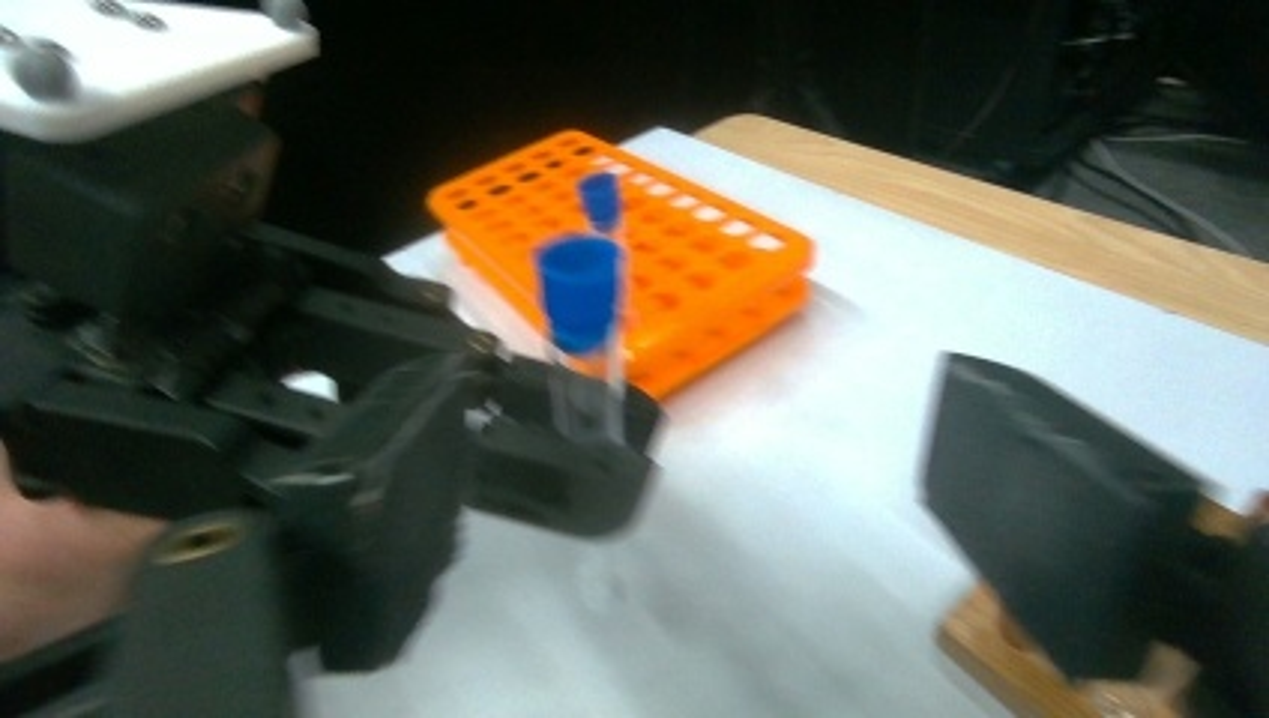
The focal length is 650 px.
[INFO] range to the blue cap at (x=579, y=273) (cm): 12.1
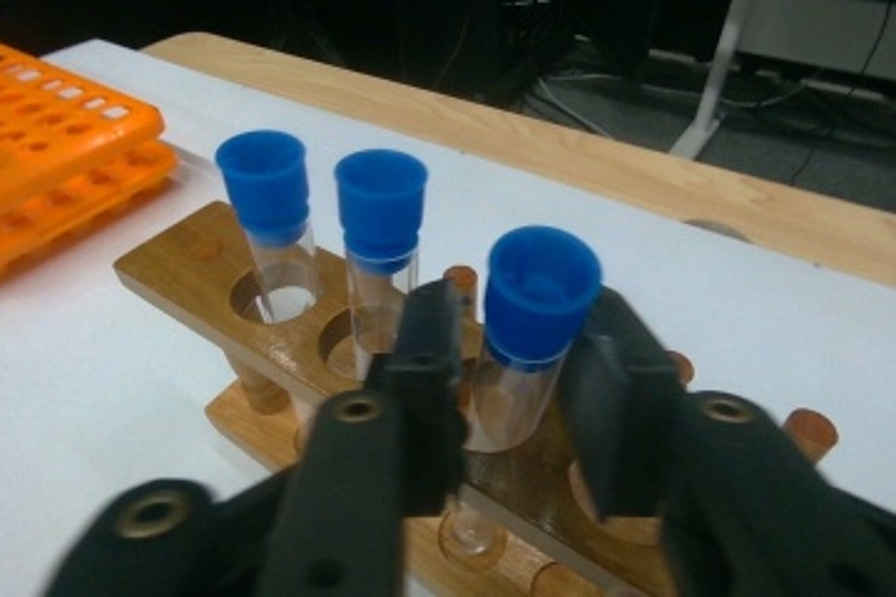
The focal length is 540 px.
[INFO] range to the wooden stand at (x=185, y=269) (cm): 13.8
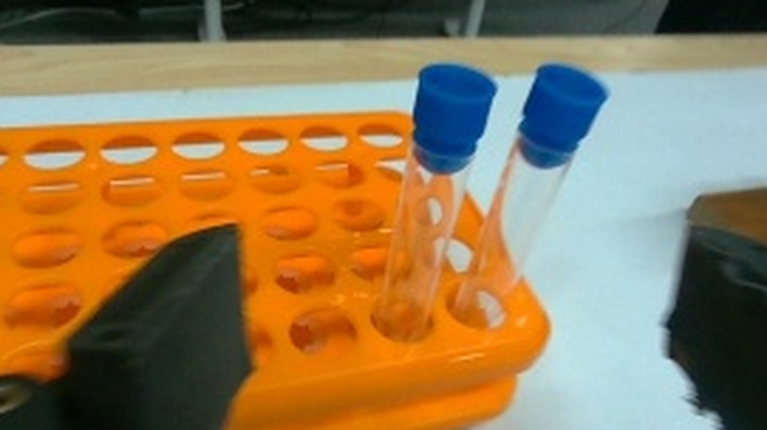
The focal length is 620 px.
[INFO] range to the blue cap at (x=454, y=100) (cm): 12.2
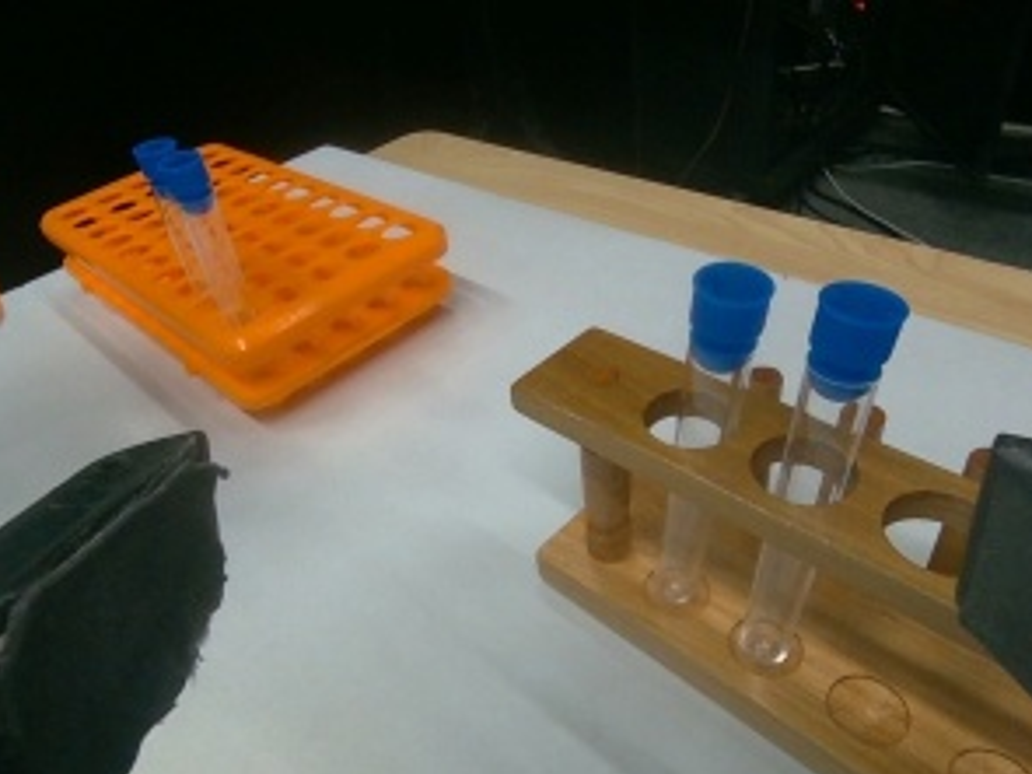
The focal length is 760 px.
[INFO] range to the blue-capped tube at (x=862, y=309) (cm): 14.2
